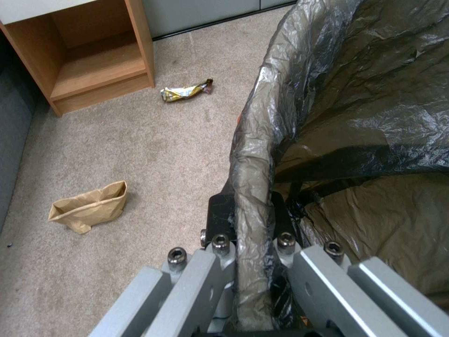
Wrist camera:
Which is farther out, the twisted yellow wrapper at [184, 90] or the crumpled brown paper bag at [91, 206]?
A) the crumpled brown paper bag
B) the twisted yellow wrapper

B)

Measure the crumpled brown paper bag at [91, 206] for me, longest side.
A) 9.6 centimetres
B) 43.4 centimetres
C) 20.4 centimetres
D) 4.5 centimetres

C)

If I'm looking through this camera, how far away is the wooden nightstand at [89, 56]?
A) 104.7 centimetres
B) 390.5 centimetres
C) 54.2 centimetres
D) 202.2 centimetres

A)

